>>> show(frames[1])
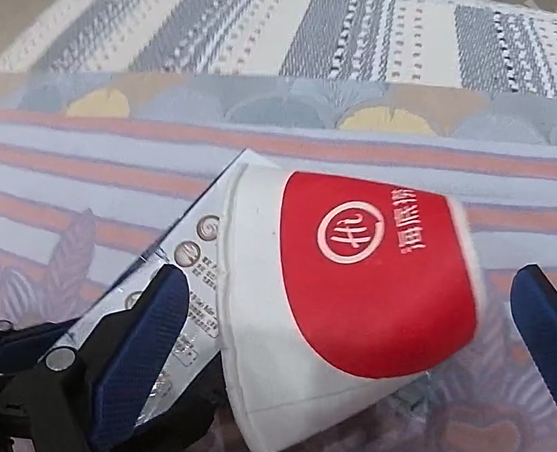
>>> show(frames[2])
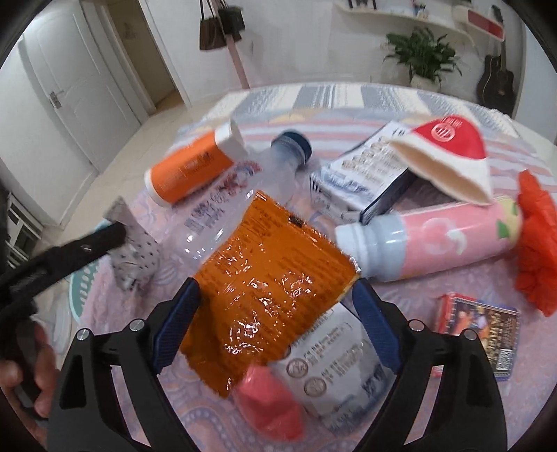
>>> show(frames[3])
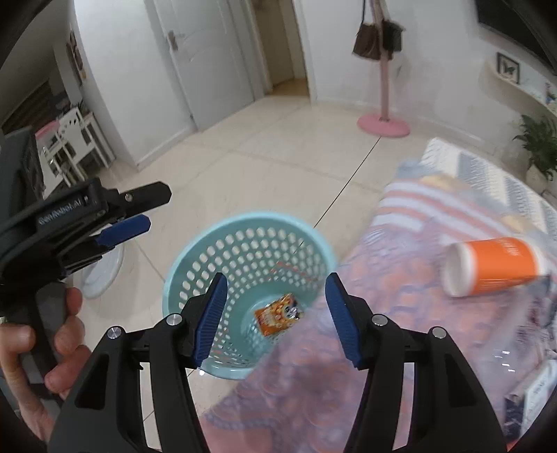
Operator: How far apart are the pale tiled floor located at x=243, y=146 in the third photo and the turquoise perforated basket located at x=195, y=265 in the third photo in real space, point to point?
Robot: approx. 111.2 centimeters
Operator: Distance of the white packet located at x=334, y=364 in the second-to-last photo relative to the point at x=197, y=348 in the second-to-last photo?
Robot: approx. 7.4 centimeters
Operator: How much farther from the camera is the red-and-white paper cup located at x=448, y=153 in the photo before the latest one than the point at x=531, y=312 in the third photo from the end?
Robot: 2.4 centimeters
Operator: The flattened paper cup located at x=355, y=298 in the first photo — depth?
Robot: approx. 10.8 centimeters
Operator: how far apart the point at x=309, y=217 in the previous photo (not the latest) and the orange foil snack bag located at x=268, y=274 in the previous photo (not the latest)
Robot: approx. 8.8 centimeters
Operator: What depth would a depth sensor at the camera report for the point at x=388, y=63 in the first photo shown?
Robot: approx. 26.8 centimeters
